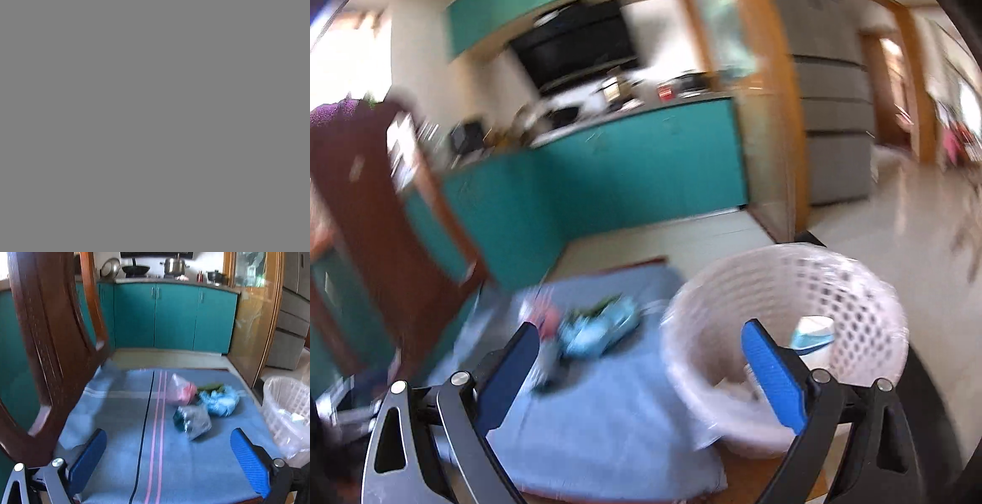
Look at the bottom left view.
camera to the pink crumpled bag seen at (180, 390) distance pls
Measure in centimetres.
30.0 centimetres

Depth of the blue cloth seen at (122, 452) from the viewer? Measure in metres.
0.243 metres

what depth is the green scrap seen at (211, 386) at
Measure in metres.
0.379 metres

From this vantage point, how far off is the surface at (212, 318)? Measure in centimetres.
146.3 centimetres

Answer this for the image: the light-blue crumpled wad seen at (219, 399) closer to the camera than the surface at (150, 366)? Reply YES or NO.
YES

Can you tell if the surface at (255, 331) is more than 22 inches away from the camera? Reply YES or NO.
YES

